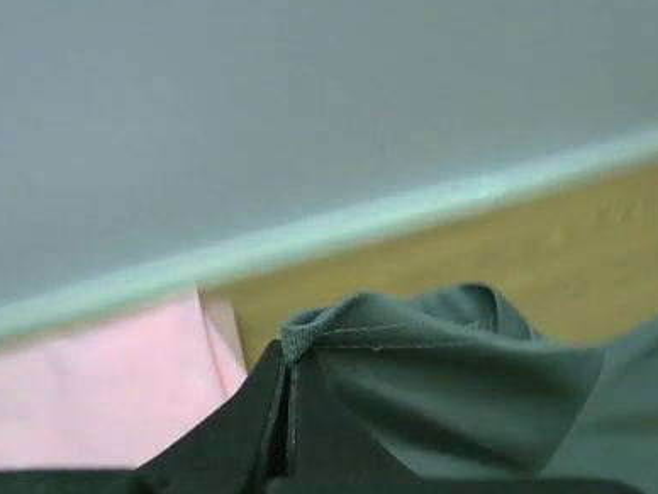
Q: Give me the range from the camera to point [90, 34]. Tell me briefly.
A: 47.0 cm from the camera.
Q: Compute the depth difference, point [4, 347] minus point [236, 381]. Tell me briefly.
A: It's 10.0 cm farther away.
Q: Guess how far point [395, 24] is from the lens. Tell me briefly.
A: Roughly 53.6 cm from the viewpoint.
